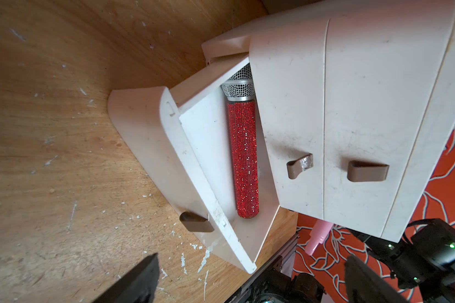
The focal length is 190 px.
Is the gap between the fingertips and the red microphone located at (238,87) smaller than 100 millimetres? Nope.
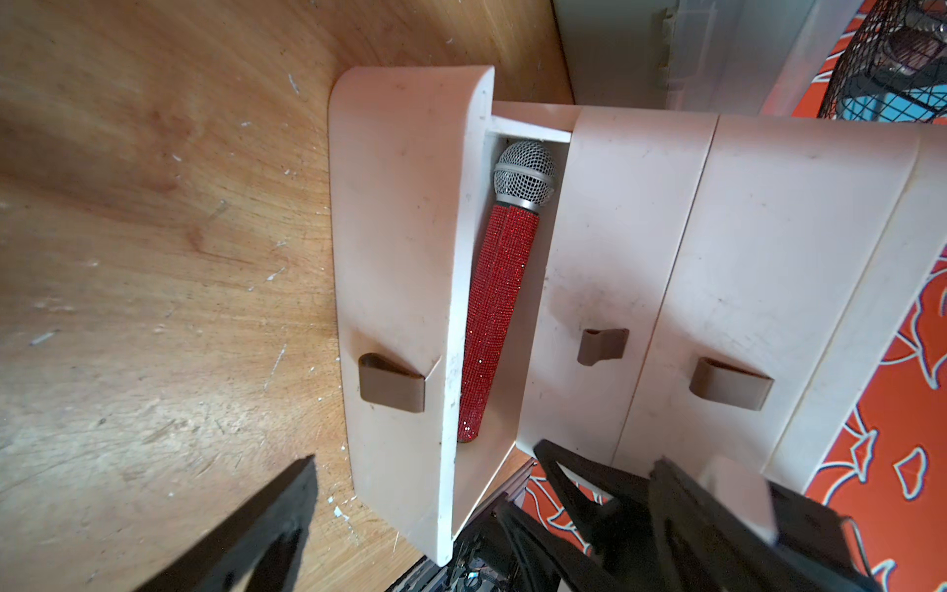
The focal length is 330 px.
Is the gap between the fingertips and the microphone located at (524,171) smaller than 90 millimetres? Nope.
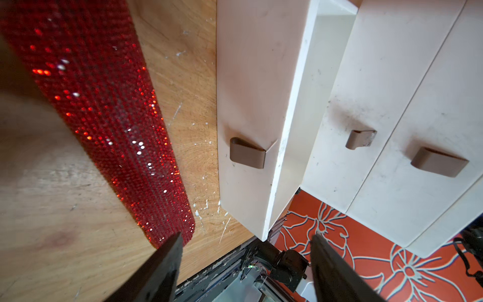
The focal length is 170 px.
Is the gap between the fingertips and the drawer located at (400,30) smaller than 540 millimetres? Yep.
